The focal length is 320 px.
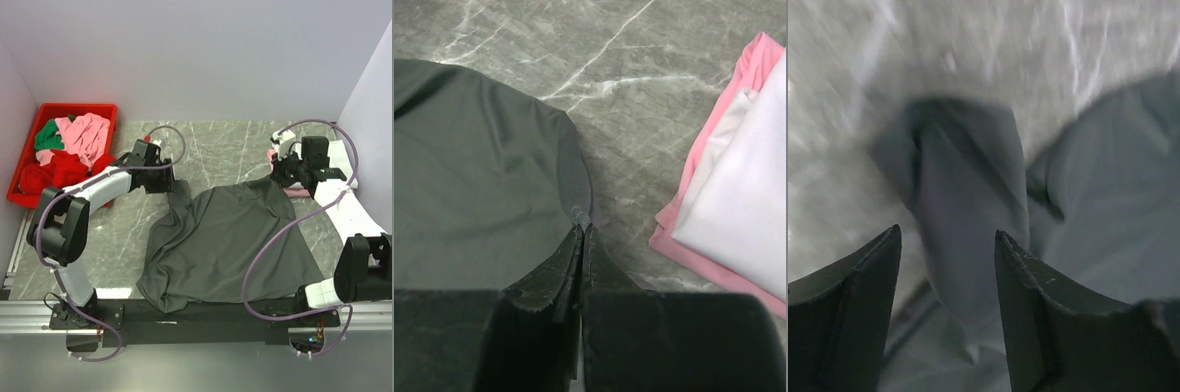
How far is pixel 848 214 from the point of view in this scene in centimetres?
18.7

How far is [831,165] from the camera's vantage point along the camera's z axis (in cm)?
17.6

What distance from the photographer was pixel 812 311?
2.32 inches

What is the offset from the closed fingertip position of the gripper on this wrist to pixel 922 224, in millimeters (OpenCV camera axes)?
(-23, 0, 58)

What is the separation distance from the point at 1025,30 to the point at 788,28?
137 mm

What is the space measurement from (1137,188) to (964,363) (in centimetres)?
21.1

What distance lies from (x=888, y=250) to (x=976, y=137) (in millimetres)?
110

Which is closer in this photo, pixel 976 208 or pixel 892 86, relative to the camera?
pixel 892 86

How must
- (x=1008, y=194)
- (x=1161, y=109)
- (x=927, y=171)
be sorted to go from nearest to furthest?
(x=927, y=171) → (x=1008, y=194) → (x=1161, y=109)

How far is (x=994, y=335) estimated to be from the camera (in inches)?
10.06

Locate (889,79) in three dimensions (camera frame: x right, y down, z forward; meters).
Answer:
(-0.054, -0.066, 0.178)

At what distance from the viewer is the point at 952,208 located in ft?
0.688

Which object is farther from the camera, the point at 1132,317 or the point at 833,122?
the point at 833,122

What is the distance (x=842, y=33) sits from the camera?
16.1cm

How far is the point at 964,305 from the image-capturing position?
23.0 centimetres

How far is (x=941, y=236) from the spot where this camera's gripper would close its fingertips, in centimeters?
6.3

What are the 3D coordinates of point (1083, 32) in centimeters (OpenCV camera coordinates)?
(6.9, -11.4, 22.6)

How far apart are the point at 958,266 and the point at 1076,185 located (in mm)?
115

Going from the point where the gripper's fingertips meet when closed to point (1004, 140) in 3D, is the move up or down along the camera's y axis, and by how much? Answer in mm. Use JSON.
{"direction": "up", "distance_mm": 55}

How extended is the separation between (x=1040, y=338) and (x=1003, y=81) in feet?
0.582

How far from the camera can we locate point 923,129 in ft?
0.637

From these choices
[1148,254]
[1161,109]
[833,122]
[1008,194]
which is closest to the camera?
[833,122]

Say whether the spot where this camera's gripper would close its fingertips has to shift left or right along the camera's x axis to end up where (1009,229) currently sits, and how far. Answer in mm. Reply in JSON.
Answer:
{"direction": "right", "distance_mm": 35}

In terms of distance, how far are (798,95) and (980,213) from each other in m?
0.129

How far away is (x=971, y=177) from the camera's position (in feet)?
0.696

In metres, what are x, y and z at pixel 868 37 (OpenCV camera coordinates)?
(-0.062, -0.086, 0.167)

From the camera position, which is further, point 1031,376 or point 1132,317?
point 1031,376
